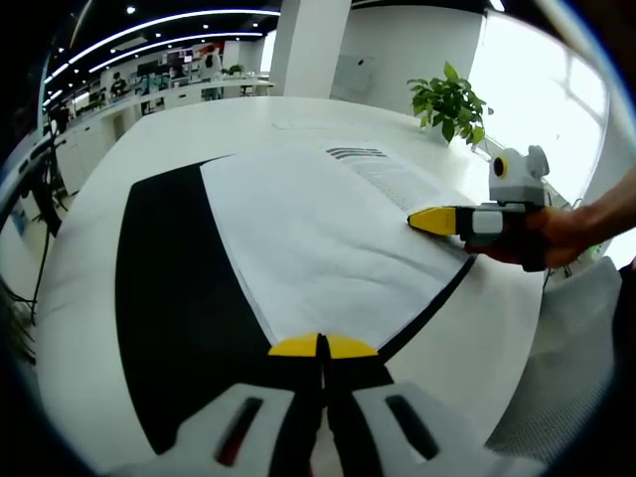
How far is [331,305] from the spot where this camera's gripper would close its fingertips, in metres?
0.03

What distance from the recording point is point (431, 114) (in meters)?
0.66

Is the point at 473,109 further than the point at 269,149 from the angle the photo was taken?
Yes

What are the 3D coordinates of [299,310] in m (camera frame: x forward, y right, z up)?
(0.132, -0.014, -0.047)

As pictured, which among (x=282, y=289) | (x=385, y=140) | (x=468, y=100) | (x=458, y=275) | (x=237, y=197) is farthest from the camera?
(x=468, y=100)

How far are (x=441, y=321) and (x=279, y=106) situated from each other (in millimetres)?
749

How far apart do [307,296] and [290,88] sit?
114.38 inches

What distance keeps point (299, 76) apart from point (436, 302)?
9.708 ft

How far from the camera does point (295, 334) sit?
0.392 feet

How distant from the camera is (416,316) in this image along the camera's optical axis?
0.460 ft

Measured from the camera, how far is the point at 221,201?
20.0cm

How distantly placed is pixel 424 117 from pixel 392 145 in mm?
621

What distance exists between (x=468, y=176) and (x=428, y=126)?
0.40 meters

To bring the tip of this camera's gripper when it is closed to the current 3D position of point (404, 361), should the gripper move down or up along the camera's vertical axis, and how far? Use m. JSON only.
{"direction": "down", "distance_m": 0.026}

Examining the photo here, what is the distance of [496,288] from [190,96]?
7.890ft

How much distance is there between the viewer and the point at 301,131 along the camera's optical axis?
0.41 metres

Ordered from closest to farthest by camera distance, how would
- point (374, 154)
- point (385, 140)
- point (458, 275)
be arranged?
point (458, 275) < point (374, 154) < point (385, 140)

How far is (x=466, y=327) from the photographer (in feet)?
0.46

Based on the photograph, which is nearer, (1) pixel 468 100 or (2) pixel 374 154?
(2) pixel 374 154

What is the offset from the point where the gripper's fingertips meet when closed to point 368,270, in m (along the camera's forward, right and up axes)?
(0.047, 0.034, 0.033)

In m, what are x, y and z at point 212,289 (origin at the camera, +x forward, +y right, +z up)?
(0.132, -0.077, -0.036)

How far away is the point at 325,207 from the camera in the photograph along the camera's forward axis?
0.21m

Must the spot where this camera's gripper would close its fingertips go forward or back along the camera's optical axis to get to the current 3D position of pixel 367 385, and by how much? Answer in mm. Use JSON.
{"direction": "back", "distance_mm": 55}

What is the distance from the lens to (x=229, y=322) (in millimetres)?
118

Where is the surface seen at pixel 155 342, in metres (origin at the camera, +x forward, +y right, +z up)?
(0.093, -0.109, -0.068)

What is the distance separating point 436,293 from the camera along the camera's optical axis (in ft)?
0.51

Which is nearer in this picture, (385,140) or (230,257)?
(230,257)
